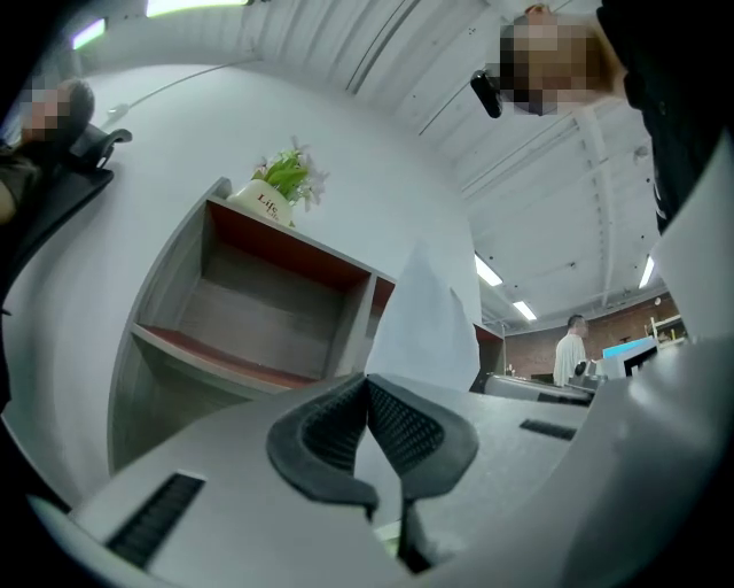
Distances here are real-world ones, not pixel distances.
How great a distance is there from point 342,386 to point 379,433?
0.041m

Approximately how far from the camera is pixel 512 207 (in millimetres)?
1575

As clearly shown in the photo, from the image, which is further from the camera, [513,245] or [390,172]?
[513,245]

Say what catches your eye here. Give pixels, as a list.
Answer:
- paper (426, 322)

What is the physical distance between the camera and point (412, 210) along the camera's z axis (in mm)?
675

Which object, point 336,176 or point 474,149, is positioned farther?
point 474,149

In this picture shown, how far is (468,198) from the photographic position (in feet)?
5.469

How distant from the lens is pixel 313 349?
1.114 feet

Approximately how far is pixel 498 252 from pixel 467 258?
216.3 centimetres

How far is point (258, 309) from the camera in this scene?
30.6 cm

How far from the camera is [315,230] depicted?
422mm

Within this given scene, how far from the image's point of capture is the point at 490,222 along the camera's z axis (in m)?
1.866

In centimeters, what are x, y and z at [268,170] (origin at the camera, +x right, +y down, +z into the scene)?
(-17.6, -21.9, 25.1)

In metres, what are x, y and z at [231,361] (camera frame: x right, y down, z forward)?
(-0.227, 0.117, 0.236)

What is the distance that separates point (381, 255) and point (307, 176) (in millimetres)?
297

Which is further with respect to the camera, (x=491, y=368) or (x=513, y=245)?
(x=513, y=245)

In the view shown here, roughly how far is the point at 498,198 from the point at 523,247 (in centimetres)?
107.7

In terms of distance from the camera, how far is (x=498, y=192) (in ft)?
4.855
